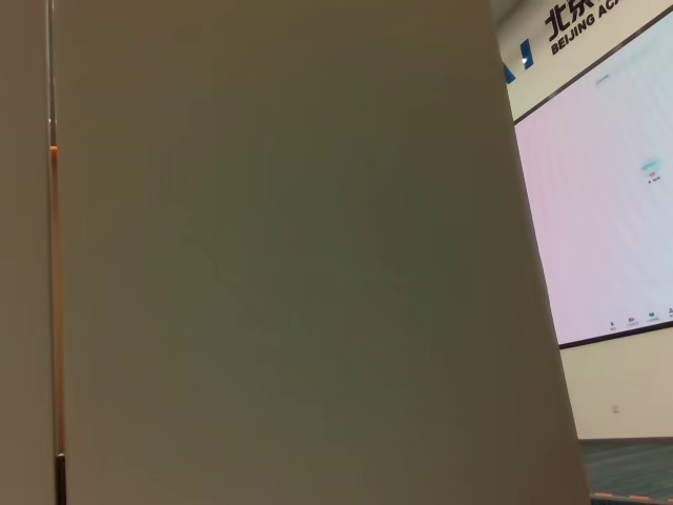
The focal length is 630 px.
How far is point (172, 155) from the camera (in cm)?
43.6
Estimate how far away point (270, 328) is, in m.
0.45
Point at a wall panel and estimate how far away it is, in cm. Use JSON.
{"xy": [272, 254], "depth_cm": 45.3}
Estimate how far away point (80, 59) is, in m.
0.42
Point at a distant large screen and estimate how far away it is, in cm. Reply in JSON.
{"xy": [610, 200], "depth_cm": 336.6}
